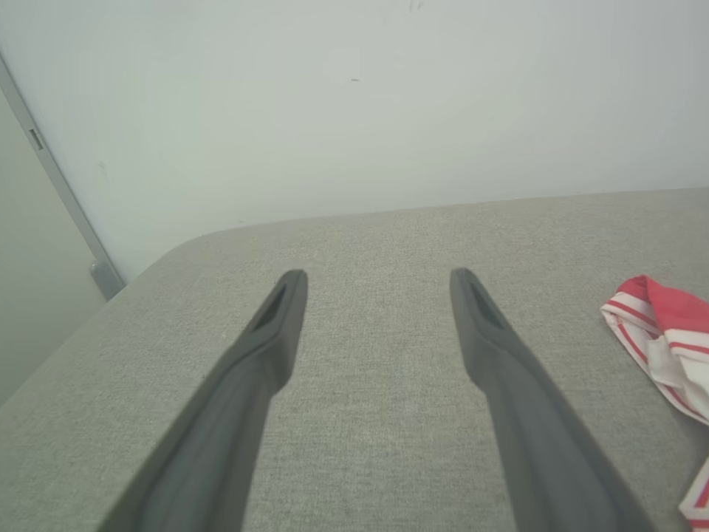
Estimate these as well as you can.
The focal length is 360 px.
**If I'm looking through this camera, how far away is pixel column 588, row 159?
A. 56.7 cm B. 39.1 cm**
A.

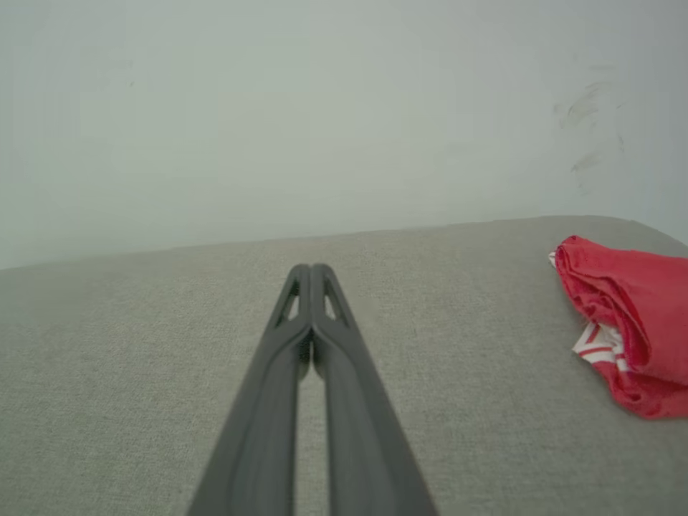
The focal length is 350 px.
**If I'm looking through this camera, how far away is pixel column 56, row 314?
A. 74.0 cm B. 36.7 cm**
B.

